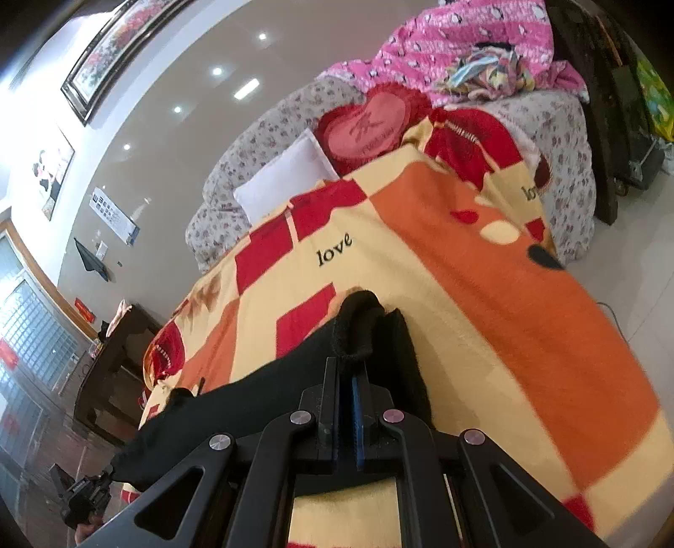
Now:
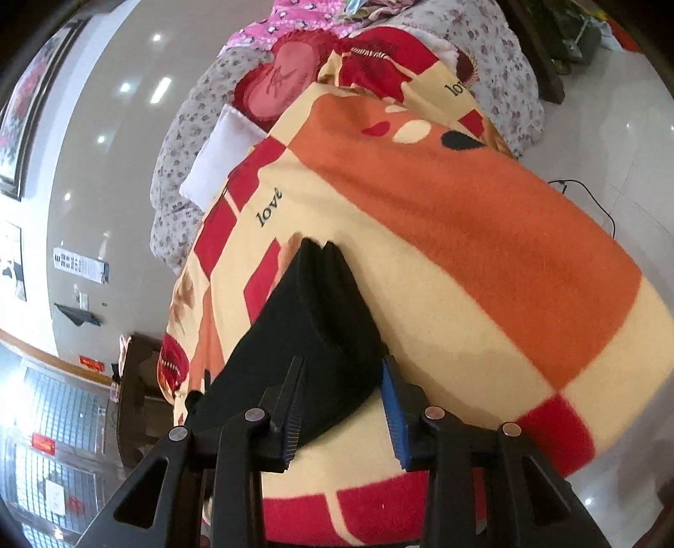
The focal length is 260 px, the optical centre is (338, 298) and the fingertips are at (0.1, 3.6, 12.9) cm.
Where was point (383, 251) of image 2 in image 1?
[455, 339]
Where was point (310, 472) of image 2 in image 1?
[308, 522]
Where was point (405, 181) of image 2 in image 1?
[492, 281]
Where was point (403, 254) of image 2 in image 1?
[476, 348]
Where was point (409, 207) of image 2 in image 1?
[494, 308]
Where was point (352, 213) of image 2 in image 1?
[432, 292]
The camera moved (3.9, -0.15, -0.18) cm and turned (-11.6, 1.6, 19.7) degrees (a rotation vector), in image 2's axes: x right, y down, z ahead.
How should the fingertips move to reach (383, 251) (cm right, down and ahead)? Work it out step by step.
Match in image 1: (455, 339)
Lens distortion: too large to triangulate
Estimated depth ≈ 14.1 cm
Right of the camera = (x − centre x) × depth ÷ focal length = (383 − 338) × 14.1 ÷ 260 = 2.4 cm
Down from the camera = (y − centre y) × depth ÷ focal length = (251 − 298) × 14.1 ÷ 260 = -2.5 cm
From the fingertips = (right, down, depth) − fingertips = (2.4, -2.5, 14.1) − (0.1, 3.6, 12.9) = (2.3, -6.1, 1.2) cm
Is that point where the fingertips would close? no
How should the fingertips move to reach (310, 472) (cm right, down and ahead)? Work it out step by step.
Match in image 1: (308, 522)
Lens distortion: too large to triangulate
Estimated depth ≈ 14.6 cm
Right of the camera ≈ -1.9 cm
Down from the camera ≈ 11.7 cm
From the fingertips = (right, down, depth) − fingertips = (-1.9, 11.7, 14.6) − (0.1, 3.6, 12.9) = (-2.0, 8.1, 1.7) cm
Is that point where the fingertips would close? no
